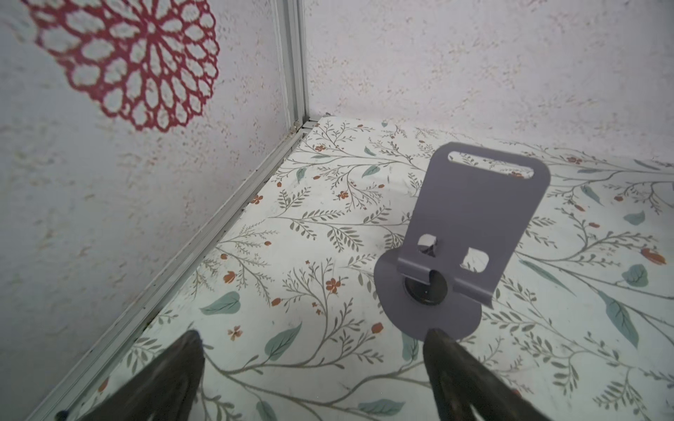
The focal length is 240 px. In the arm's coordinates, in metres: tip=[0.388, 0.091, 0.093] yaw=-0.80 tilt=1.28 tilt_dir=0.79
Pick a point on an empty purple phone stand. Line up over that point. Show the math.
Empty purple phone stand: at (470, 204)
Going straight down, the gripper lands at: (324, 396)
Gap right in the picture ≈ 0.091 m
Gap up in the picture ≈ 0.066 m
Picture right, in the arm's axes = (cos(yaw), sin(yaw)) = (cos(-0.80), sin(-0.80)) = (0.697, -0.717)
Picture up, in the arm's axes = (-sin(yaw), cos(yaw)) = (0.717, 0.697)
Move = gap right × picture right + gap up × picture up = 0.091 × (0.697, -0.717) + 0.066 × (0.717, 0.697) = (0.111, -0.019) m
New position = tip + move = (0.388, 0.091) + (0.111, -0.019) = (0.499, 0.072) m
Length of the move = √(0.111² + (-0.019)²) = 0.113 m
Already lined up (within 0.02 m)? 0.113 ≥ 0.02, so no
